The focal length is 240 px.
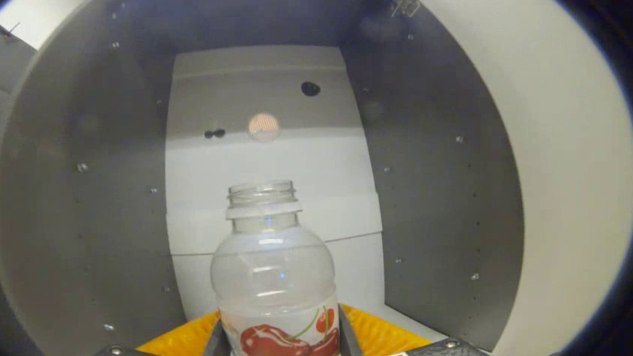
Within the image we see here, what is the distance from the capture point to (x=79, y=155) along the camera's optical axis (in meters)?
0.129

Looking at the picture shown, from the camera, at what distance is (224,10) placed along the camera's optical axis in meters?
0.298

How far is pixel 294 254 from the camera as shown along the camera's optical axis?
3.78 inches

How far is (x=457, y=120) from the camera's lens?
226 mm

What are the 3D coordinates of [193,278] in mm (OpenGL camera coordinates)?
(-199, -194, -330)

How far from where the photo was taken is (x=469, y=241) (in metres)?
0.220

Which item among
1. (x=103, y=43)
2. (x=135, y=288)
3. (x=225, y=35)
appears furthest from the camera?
(x=225, y=35)

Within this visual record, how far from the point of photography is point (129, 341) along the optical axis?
0.129 m

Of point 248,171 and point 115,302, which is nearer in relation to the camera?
point 115,302

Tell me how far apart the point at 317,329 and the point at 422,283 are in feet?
0.914

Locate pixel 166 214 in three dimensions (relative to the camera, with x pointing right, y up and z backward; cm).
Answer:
(-24.7, -7.0, -33.8)

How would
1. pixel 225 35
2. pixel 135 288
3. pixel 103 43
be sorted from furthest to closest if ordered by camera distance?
1. pixel 225 35
2. pixel 135 288
3. pixel 103 43

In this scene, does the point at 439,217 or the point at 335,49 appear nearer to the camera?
the point at 439,217

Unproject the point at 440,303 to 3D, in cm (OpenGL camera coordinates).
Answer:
(17.7, -18.6, -25.2)

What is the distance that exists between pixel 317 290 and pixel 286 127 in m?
0.374

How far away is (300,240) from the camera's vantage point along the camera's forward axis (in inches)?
3.98

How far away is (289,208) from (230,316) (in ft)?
0.210

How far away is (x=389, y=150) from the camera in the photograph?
38.2cm

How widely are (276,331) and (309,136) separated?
39.0 centimetres

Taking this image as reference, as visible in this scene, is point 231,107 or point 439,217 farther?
point 231,107

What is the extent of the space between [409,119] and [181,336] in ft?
1.176

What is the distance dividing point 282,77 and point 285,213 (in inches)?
17.10

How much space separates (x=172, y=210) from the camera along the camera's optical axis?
0.344m
